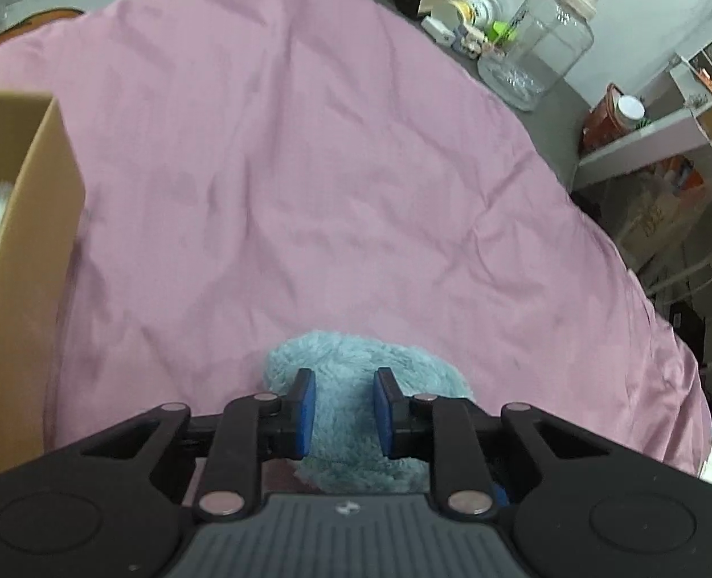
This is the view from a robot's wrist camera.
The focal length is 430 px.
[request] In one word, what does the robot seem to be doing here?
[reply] Grasping
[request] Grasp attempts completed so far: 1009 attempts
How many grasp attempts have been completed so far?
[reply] 1009 attempts
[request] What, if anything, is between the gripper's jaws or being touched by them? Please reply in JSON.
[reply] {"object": "fuzzy light-blue item", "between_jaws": true, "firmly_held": "unclear"}
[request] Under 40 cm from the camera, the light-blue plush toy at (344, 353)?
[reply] yes
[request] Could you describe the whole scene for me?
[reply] A dark two-jawed gripper reaches over a wrinkled pink cloth, with a fuzzy light-blue item at its jaws. The side of a cardboard box stands at the left edge. Beyond the cloth at the upper right are a clear jar, some small odds and ends and a cluttered shelf.
